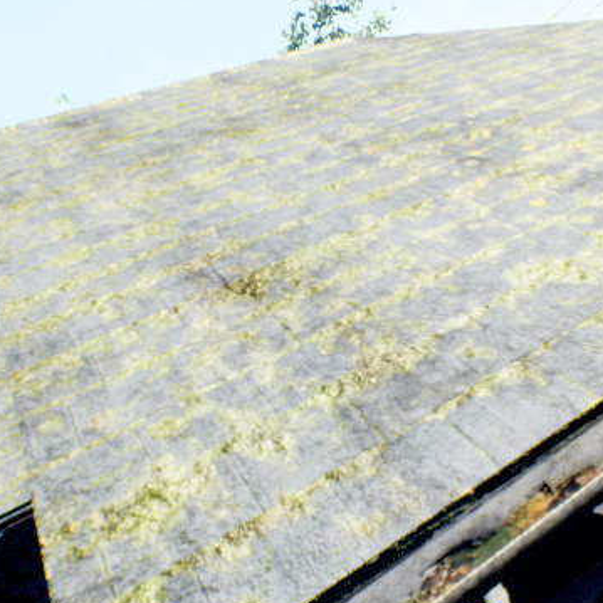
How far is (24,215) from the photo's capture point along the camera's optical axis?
4.23 metres

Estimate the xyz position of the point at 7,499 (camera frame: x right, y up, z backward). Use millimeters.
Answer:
(-5479, -3703, -10070)

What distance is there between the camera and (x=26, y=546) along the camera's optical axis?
23.7 feet

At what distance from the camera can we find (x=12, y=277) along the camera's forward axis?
3381 mm

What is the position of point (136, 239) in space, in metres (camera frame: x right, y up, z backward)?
(-1.08, 0.41, -3.58)

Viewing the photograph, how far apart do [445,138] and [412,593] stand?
356 centimetres

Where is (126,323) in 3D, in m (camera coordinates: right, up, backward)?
(-0.89, -0.11, -2.77)

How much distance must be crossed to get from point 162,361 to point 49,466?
24.8 inches

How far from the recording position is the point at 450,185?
3556mm

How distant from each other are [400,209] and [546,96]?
245cm

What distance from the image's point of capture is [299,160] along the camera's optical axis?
14.3 ft

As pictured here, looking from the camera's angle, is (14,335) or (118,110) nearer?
(14,335)

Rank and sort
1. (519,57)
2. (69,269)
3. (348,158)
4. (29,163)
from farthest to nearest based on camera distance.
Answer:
(519,57) → (29,163) → (348,158) → (69,269)

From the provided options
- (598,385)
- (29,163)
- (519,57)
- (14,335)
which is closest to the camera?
(598,385)

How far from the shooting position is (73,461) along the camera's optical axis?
6.69 ft

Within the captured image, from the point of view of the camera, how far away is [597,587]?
205 cm

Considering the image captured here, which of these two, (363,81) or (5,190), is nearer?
(5,190)

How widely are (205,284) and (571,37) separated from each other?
602 centimetres

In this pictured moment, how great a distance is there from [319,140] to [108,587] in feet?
12.8

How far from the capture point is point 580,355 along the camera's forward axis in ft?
6.86

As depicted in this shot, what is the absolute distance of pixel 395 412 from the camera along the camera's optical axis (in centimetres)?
199

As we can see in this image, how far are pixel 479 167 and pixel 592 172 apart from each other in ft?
2.31
